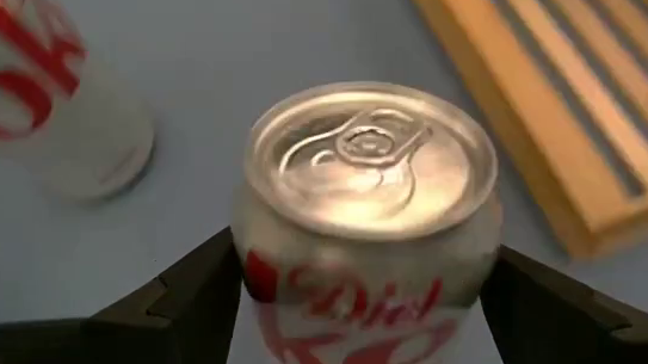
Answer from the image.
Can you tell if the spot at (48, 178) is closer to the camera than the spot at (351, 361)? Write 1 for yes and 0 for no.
0

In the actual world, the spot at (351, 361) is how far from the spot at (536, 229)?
5.4 inches

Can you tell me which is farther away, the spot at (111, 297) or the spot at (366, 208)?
The spot at (111, 297)

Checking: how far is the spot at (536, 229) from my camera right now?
7.3 inches

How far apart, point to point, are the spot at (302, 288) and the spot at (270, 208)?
0.7 inches

